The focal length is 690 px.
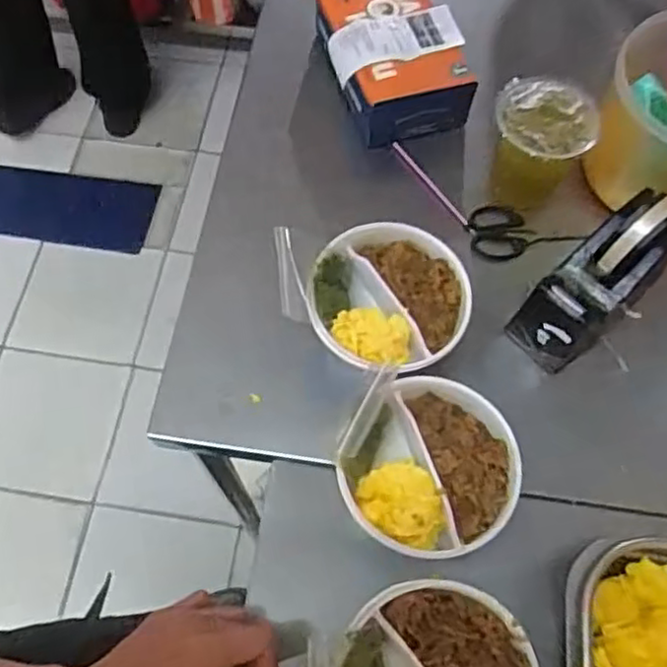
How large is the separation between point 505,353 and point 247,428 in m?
0.243

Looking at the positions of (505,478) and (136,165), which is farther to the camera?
(136,165)

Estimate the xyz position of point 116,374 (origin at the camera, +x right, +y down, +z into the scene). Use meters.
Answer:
(-0.479, 0.091, 1.515)

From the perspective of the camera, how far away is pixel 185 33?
1877mm

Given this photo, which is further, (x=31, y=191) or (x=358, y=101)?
(x=31, y=191)

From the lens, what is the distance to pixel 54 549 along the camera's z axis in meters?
1.360

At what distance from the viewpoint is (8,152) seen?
1764 millimetres

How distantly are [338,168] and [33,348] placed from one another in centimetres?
109.4

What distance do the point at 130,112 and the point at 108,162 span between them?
0.166 m

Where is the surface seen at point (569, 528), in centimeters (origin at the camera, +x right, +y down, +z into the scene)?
(19.0, 15.7, 55.9)

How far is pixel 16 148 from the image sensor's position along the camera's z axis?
177.2cm

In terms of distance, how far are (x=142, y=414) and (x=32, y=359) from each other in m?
0.298

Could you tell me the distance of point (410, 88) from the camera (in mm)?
663

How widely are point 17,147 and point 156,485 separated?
3.233ft

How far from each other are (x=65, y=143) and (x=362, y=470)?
155.5 cm

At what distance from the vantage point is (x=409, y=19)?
693 mm

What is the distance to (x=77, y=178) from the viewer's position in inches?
67.88

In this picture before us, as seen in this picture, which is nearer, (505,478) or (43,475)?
(505,478)

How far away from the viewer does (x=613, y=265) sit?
1.850ft

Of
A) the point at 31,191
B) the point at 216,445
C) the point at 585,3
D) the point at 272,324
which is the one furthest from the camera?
the point at 31,191

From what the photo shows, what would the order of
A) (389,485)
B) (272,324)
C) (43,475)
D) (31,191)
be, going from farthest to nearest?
(31,191)
(43,475)
(272,324)
(389,485)

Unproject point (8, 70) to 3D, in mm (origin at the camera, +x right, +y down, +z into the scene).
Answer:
(-863, -698, 1806)

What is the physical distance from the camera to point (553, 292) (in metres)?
0.546
